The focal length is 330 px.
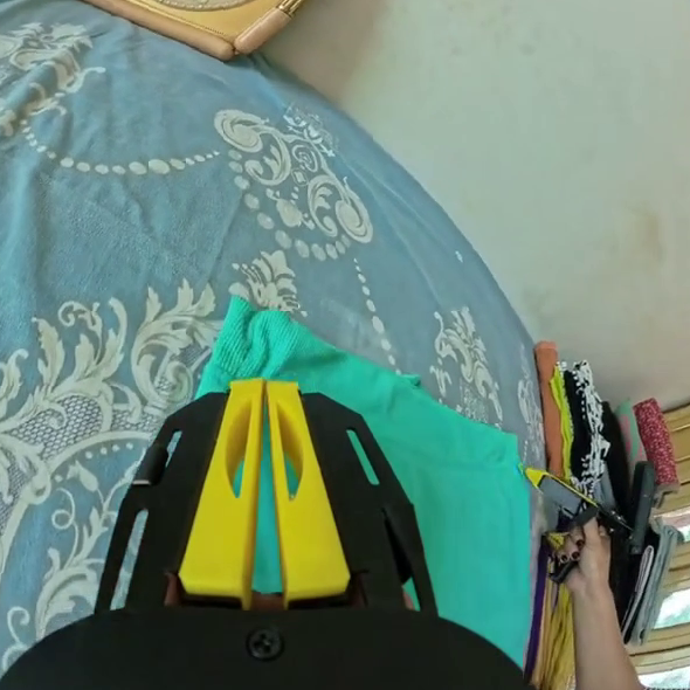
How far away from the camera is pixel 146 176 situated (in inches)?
11.47

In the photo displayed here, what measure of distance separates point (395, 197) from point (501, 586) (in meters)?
0.863

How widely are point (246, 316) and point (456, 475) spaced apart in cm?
40.5

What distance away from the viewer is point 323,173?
55.3 cm

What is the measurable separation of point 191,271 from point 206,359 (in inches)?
3.57

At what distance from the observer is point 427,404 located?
485mm

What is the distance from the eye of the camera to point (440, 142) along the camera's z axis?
837 mm

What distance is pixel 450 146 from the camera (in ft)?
2.766

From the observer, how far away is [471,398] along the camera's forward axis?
0.662 m

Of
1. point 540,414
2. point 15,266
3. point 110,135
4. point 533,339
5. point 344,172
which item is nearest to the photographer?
point 15,266

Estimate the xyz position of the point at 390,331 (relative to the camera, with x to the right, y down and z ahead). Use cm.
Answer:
(6.9, -2.1, 50.6)

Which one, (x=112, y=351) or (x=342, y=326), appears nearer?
(x=112, y=351)

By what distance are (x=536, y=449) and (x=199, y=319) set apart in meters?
1.079

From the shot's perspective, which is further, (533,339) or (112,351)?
(533,339)

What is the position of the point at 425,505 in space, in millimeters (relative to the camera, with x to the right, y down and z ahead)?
(117, 209, 407)

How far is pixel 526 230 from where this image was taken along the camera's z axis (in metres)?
1.014

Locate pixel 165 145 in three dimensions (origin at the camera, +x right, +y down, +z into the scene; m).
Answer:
(-0.202, -0.257, 0.327)

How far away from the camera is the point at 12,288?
0.161m

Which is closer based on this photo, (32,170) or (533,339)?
(32,170)

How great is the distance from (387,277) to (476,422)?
29.9 cm

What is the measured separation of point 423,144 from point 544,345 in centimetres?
92.1

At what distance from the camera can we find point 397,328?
1.723 ft

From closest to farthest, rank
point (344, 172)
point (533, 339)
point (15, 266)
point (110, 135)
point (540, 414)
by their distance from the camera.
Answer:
1. point (15, 266)
2. point (110, 135)
3. point (344, 172)
4. point (540, 414)
5. point (533, 339)
